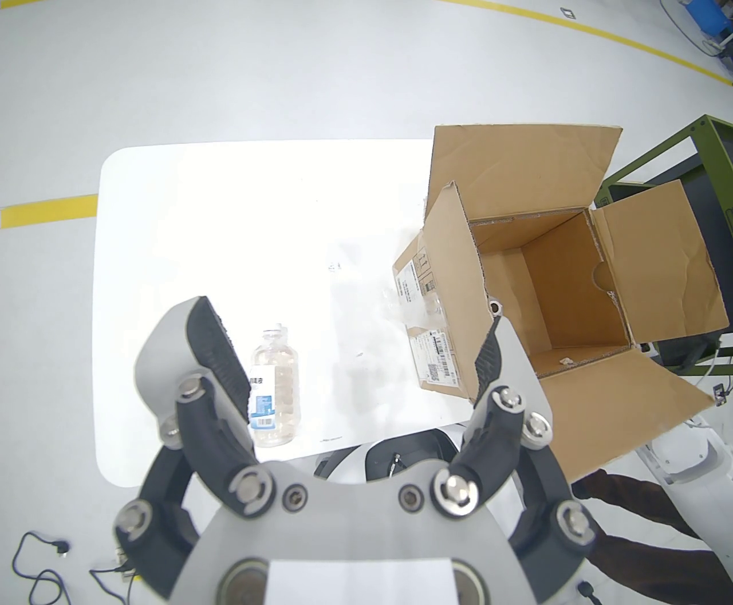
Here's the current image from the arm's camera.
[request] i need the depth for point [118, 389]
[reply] roughly 41.5 cm
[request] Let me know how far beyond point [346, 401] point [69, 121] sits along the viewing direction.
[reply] roughly 60.5 cm
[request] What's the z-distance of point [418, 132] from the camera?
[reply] roughly 134.5 cm
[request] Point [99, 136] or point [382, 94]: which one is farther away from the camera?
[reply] point [382, 94]
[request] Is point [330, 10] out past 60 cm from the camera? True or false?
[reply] true
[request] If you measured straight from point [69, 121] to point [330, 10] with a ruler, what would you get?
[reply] roughly 144.3 cm
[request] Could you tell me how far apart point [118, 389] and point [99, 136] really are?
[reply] roughly 132.5 cm
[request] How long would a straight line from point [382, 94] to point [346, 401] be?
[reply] roughly 152.9 cm
